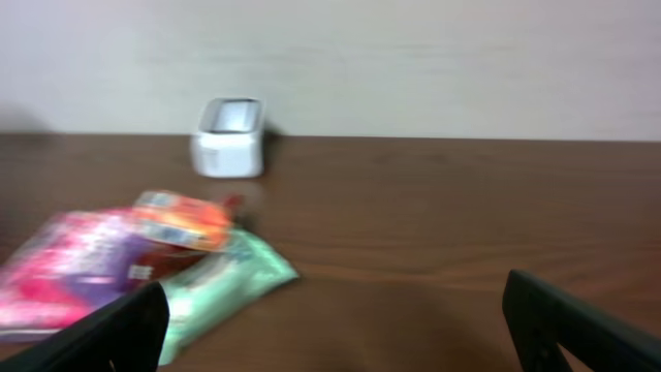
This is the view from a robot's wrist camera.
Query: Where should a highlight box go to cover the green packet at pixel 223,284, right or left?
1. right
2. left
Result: 2. left
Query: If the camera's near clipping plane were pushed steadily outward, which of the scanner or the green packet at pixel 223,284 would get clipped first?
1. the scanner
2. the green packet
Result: 2. the green packet
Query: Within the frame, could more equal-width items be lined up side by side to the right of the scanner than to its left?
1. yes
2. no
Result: 1. yes
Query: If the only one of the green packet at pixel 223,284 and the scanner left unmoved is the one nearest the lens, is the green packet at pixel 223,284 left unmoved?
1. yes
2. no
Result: 1. yes
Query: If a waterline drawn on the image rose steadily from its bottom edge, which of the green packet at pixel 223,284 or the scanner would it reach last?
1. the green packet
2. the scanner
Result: 2. the scanner
